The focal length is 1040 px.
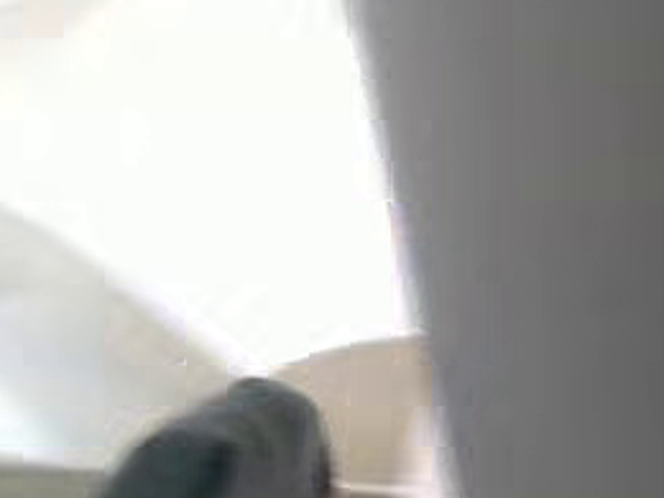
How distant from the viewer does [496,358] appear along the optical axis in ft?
0.189

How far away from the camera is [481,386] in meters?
0.060

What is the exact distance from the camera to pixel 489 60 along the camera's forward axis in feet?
0.159

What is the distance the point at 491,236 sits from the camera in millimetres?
53

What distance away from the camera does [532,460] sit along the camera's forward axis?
0.197ft

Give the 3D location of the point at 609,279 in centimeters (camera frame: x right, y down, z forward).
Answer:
(1.4, 0.1, 5.0)

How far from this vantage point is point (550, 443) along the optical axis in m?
0.059

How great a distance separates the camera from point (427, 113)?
0.171 feet

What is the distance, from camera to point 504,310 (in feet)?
0.181

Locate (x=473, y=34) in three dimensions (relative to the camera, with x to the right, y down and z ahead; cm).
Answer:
(0.7, -1.0, 4.8)

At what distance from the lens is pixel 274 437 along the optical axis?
0.092 m

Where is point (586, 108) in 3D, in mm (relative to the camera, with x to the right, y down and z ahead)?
(12, -6, 46)
